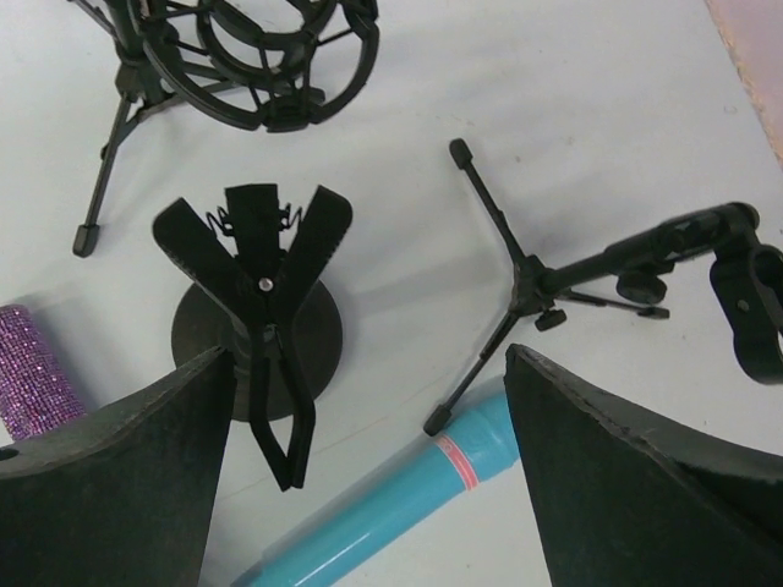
**To get my fingers lined up with the glittery purple microphone, which way and how far do I move sideways?**
18.5 centimetres left

**Along the approach direction, how far is the glittery purple microphone past the fingertips?**
5.5 centimetres

